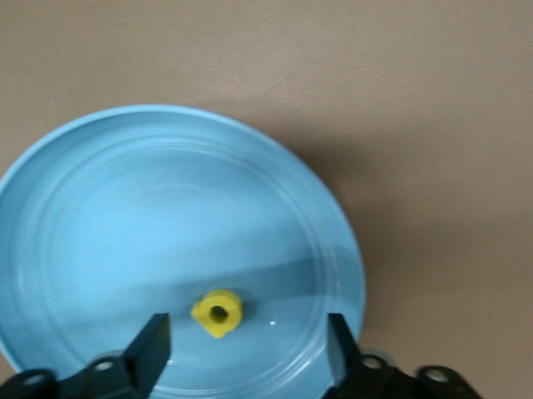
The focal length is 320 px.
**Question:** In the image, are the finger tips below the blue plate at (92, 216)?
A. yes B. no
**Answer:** A

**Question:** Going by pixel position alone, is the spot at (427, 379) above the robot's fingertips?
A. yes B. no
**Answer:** B

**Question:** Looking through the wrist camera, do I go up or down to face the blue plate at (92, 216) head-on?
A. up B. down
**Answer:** A

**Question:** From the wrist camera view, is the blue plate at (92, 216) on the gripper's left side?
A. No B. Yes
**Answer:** B

